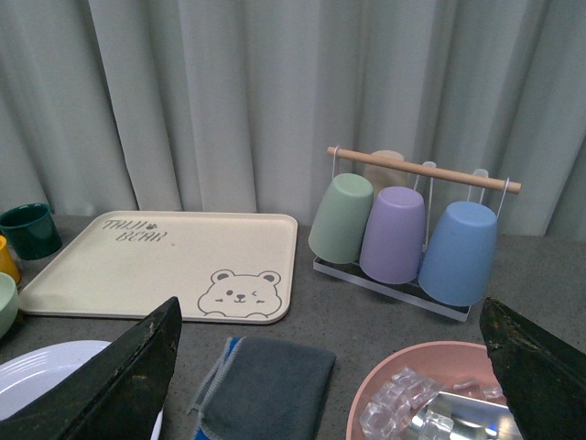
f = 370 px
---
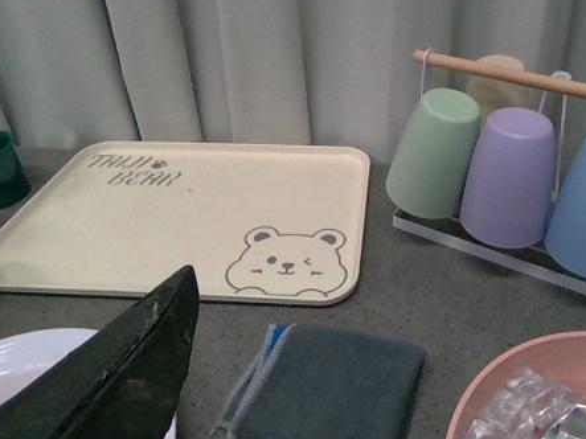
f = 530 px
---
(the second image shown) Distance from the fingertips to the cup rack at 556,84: 43.7 cm.
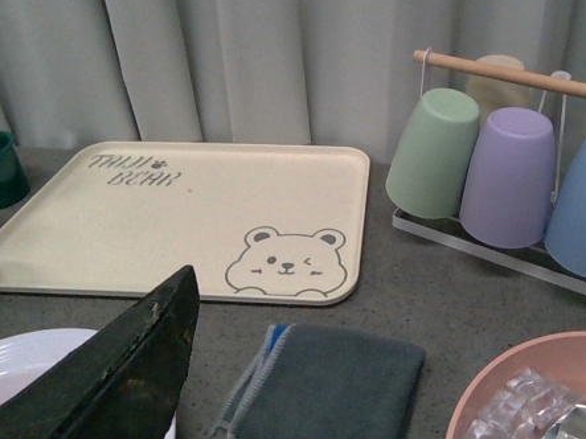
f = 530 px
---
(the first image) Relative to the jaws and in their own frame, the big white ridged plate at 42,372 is 29.2 cm to the left, 27.9 cm down and 19.2 cm forward.
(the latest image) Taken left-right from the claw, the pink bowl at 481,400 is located 6.3 cm to the right.
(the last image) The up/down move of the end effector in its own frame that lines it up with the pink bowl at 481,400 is 20.9 cm down.
